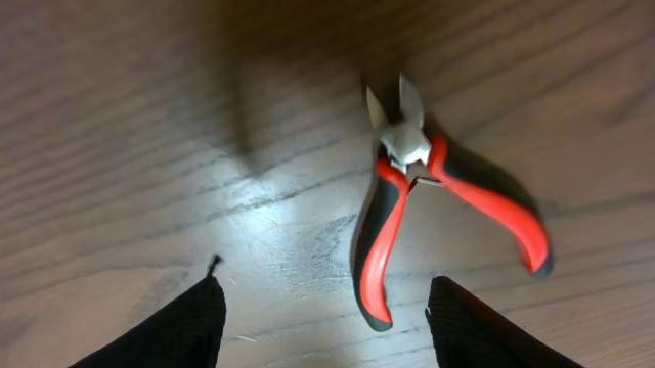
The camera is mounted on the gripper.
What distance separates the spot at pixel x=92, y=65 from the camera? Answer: Approximately 10.4 cm.
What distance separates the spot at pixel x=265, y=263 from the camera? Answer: Approximately 14.1 cm.
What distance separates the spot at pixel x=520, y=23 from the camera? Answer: Approximately 10.4 cm.
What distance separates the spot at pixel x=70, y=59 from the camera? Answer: Approximately 10.3 cm.
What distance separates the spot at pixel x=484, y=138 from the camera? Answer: Approximately 12.0 cm.
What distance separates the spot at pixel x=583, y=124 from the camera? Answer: Approximately 12.0 cm.
